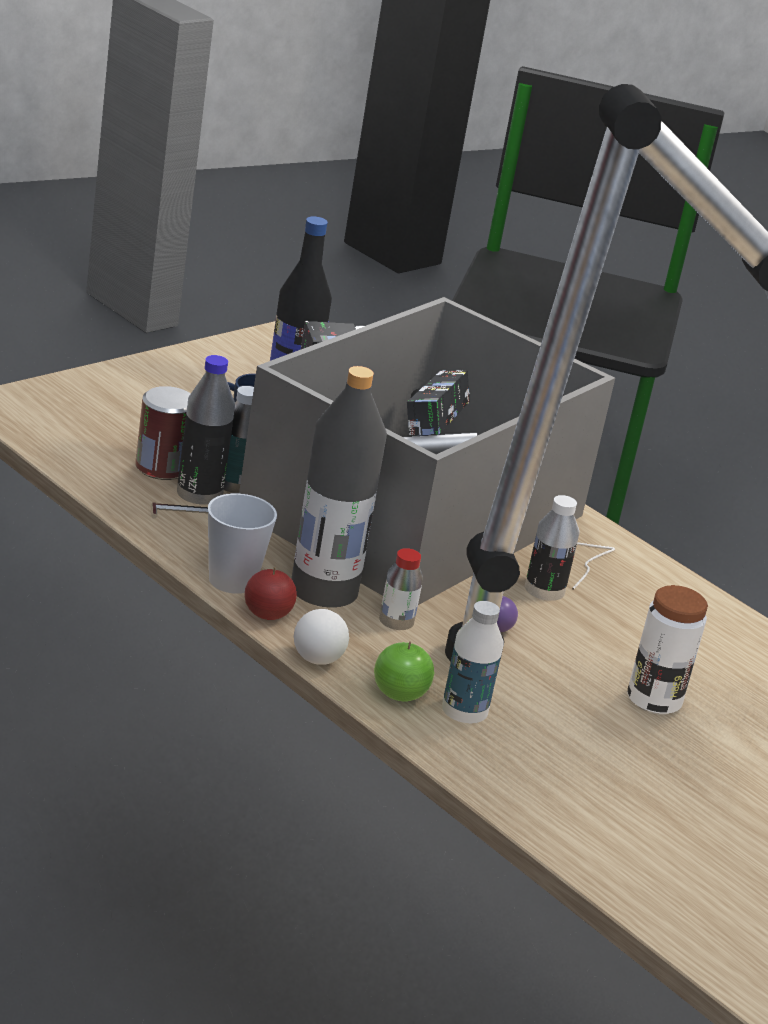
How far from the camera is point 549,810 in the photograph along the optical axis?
2231 mm

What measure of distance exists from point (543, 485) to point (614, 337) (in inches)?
49.99

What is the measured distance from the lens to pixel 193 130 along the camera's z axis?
4452 mm

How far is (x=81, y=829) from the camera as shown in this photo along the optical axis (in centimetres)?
309.6

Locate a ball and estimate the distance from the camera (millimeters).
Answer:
(321, 636), 2366 millimeters

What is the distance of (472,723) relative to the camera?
235.2cm

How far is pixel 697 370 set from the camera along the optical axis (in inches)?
195.30

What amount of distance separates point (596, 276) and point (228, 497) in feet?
1.914

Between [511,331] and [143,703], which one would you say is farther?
[143,703]

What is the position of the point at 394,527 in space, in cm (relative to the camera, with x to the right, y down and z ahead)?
(1.3, 2.0, 251.5)

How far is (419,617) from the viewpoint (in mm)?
2534

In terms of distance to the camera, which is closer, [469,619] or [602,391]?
[469,619]

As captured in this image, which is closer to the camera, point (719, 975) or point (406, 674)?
point (719, 975)

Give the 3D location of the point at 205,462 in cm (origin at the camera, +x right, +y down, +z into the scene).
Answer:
(-23.8, -6.6, 266.0)

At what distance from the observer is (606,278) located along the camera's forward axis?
4160 mm

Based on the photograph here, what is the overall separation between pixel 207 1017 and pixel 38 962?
10.07 inches

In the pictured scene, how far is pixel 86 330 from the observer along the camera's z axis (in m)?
4.614

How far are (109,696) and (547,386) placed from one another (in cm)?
138.8
